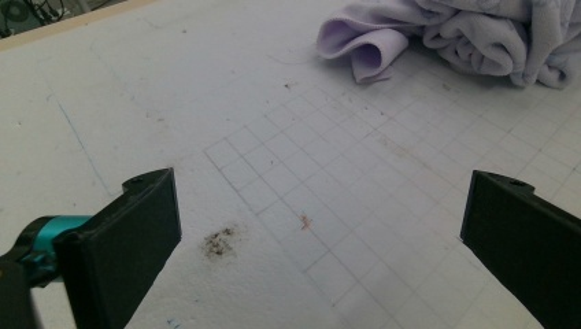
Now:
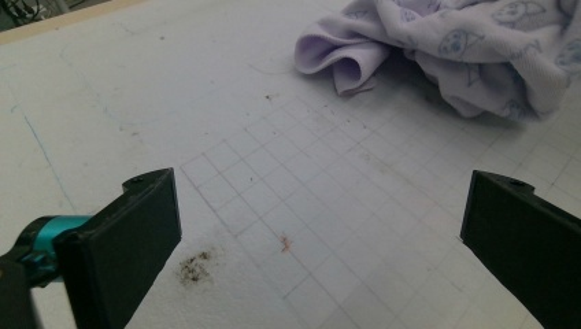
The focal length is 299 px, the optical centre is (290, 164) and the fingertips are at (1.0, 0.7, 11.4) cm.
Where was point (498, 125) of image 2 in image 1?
[516, 112]
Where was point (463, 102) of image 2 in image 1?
[481, 90]
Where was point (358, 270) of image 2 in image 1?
[376, 248]
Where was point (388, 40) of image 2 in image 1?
[410, 25]
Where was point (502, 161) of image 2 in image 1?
[521, 146]
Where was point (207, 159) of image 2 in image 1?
[229, 143]
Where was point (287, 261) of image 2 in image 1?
[307, 238]
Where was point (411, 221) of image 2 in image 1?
[429, 202]
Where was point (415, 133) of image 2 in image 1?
[433, 120]
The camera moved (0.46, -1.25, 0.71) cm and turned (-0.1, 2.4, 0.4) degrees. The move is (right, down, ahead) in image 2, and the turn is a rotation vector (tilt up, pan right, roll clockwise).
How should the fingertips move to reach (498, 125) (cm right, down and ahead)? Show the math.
Same point in image 1: (516, 112)
Lens distortion: small
With the camera's turn undone = (516, 112) rotated by (0.1, -2.4, -0.4) degrees = (497, 112)
Disparity in y = 112 - 125 = -13 px
Pixels from centre = 112 - 164 = -52 px
Depth = (focal length × move down - pixels from centre × move ahead) / disparity = (299 × (-1.25) - (-52) × 0.71) / (-13) = (-373.75 - (-36.92)) / (-13) = -336.83 / (-13) = 25.9 cm
Right of the camera ≈ 18.2 cm
Down from the camera ≈ -3.4 cm
From the fingertips = (right, down, depth) - fingertips = (18.2, -3.4, 25.9) - (1.0, 0.7, 11.4) = (17.2, -4.1, 14.5) cm
Between the fingers? no
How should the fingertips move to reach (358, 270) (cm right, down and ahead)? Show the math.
Same point in image 1: (376, 248)
Lens distortion: small
With the camera's turn undone = (376, 248) rotated by (0.1, -2.4, -0.4) degrees = (363, 246)
Disparity in y = 246 - 270 = -24 px
Pixels from centre = 246 - 164 = 82 px
Depth = (focal length × move down - pixels from centre × move ahead) / disparity = (299 × (-1.25) - 82 × 0.71) / (-24) = (-373.75 - 58.22) / (-24) = -431.97 / (-24) = 18.0 cm
Right of the camera = (x - centre x) × depth / focal length = (358 - 290) × 18.0 / 299 = 4.1 cm
Down from the camera = (y - centre y) × depth / focal length = (270 - 164) × 18.0 / 299 = 6.4 cm
From the fingertips = (right, down, depth) - fingertips = (4.1, 6.4, 18.0) - (1.0, 0.7, 11.4) = (3.1, 5.7, 6.6) cm
Between the fingers? no
